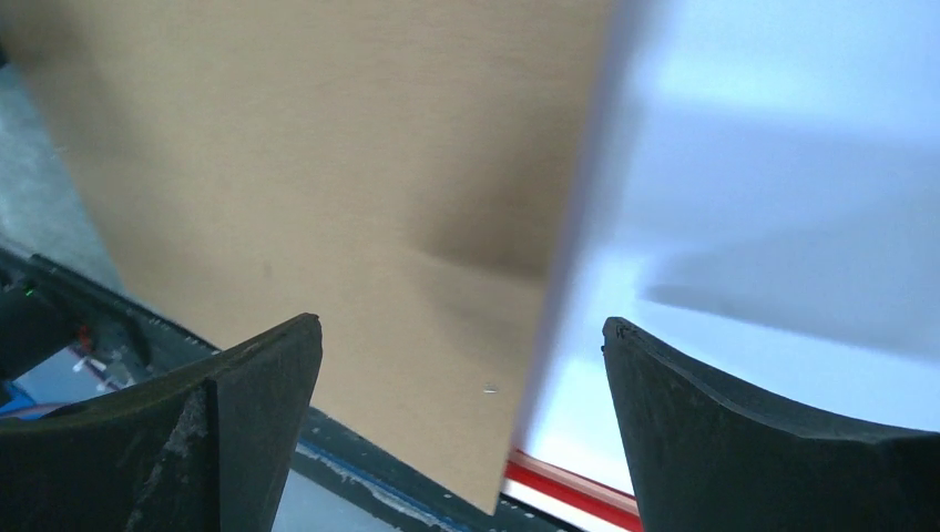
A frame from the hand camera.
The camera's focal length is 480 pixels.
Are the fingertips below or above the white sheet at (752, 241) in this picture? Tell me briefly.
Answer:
The fingertips appear below the white sheet at (752, 241) in the picture.
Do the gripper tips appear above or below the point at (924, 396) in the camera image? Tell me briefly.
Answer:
The gripper tips appear above the point at (924, 396) in the camera image.
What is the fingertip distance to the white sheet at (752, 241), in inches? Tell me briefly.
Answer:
3.6 inches in a straight line.
